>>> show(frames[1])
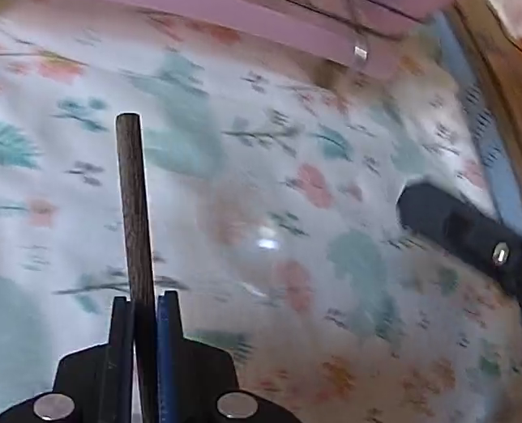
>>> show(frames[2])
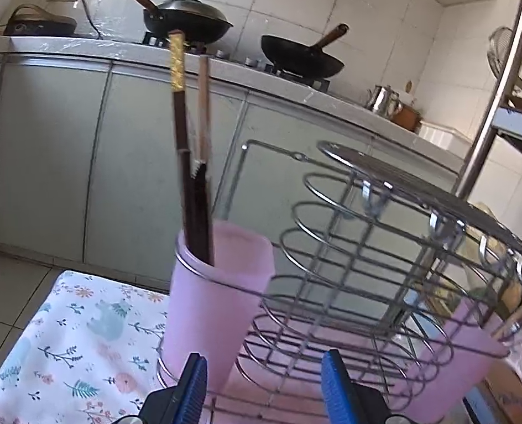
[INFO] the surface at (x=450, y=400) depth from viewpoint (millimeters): 222
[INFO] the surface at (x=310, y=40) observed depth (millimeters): 1350
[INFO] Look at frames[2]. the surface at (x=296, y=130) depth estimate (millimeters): 947
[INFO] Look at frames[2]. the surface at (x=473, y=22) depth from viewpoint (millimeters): 1071
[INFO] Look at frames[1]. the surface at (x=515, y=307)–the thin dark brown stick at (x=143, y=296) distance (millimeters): 316
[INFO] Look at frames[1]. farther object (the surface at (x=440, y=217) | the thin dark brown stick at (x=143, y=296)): surface at (x=440, y=217)
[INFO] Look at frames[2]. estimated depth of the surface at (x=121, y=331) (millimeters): 302
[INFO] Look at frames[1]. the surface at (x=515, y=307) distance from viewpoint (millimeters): 333
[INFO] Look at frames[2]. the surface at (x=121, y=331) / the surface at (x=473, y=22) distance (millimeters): 1604
